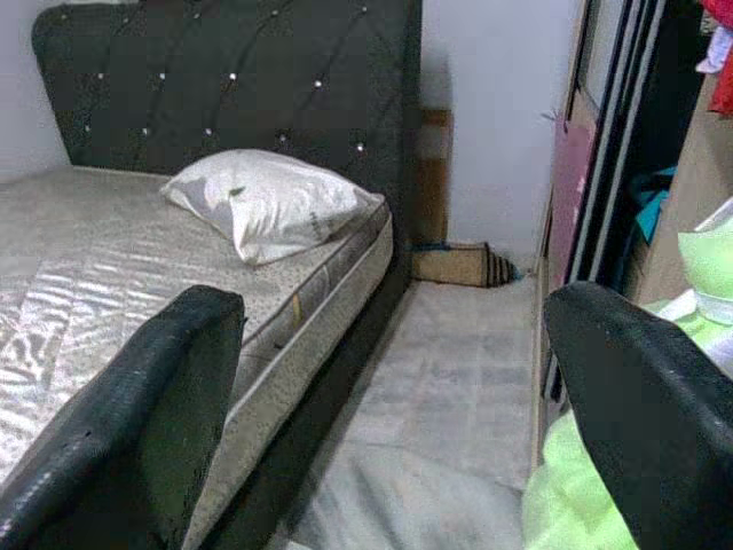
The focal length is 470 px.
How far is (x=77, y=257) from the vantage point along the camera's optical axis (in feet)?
3.50

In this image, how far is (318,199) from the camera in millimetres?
1057

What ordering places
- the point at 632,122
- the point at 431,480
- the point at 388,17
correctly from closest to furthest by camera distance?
the point at 632,122 < the point at 431,480 < the point at 388,17

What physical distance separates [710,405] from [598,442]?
0.03 metres

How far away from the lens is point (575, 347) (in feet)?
0.31

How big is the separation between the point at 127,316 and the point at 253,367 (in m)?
0.27

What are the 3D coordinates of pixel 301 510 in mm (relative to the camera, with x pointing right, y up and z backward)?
(-128, -474, -922)

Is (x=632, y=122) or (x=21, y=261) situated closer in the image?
(x=632, y=122)

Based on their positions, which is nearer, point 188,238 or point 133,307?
point 133,307

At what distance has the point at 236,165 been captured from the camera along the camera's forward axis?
1.19m

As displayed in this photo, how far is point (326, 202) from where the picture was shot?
106.2 cm

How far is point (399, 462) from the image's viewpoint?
1020mm

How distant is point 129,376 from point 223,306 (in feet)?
0.09

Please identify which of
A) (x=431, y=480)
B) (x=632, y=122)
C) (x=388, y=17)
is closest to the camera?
(x=632, y=122)

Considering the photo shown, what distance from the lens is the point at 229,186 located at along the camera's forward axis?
43.63 inches

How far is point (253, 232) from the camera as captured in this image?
0.99m

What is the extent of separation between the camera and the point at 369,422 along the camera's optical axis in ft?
3.70

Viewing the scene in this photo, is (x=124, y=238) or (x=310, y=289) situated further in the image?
(x=124, y=238)

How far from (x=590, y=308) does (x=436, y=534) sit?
936 mm

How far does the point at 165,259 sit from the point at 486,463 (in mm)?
841

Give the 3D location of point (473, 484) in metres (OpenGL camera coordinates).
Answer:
(0.223, -0.445, -0.972)

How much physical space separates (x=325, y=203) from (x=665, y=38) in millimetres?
685

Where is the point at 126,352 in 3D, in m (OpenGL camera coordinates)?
(-0.036, -0.012, -0.069)
